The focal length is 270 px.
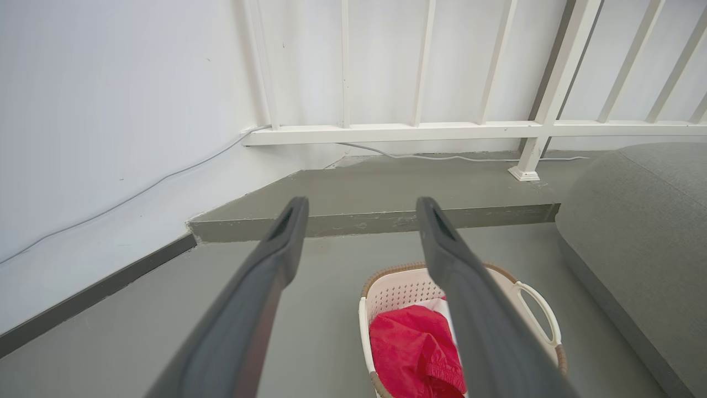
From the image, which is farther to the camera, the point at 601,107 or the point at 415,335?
the point at 601,107

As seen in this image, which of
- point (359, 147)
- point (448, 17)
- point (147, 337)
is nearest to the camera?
point (147, 337)

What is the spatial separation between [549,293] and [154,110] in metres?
0.954

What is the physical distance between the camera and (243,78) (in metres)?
0.660

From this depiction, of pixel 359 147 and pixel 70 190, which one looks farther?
pixel 359 147

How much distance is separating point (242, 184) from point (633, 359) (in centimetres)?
97.4

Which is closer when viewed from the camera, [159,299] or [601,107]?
[159,299]

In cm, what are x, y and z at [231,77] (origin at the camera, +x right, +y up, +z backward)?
(-28.7, 26.8, -63.8)

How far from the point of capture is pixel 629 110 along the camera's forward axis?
0.861m

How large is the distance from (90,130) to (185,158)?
18.1 cm

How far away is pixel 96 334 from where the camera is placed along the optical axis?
0.535 meters

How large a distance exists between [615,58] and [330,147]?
1.017 metres

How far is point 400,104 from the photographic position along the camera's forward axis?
0.976 m

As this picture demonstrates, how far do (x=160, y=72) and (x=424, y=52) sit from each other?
0.584m

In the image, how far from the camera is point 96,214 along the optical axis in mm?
542

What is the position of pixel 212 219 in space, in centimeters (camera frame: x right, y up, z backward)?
(-37.4, -7.9, -72.0)

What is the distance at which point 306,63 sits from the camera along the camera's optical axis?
77.8cm

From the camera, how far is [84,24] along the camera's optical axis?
41.9 cm

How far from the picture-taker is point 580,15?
2.062 ft

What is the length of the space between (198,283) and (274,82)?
551mm

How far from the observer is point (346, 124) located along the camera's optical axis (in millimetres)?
737

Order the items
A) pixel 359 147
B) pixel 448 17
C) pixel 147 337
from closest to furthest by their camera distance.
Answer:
pixel 147 337, pixel 448 17, pixel 359 147

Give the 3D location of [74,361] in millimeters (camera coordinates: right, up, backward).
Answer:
(-544, -339, -487)
